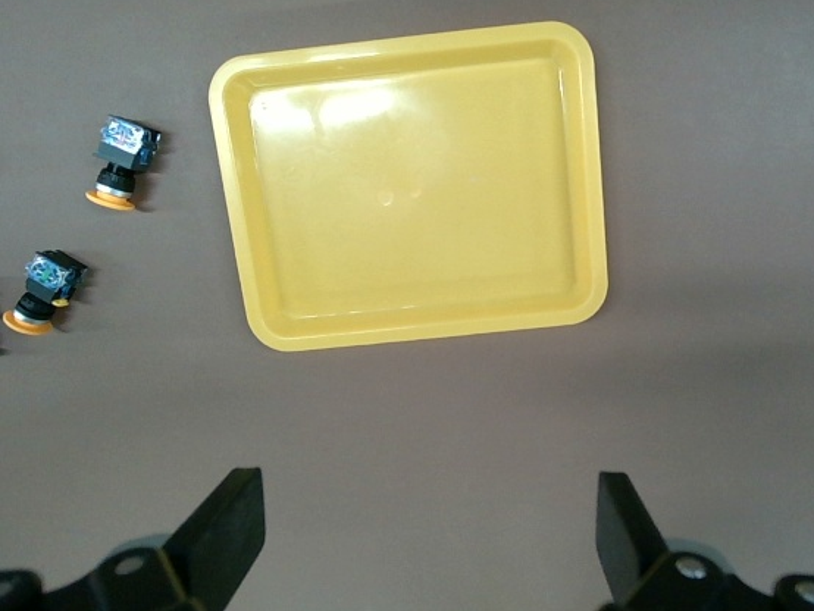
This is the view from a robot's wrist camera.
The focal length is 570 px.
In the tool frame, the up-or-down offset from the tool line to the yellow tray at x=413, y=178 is 10.8 cm up.
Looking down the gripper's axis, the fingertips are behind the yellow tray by 38.4 cm.
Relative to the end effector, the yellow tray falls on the left.
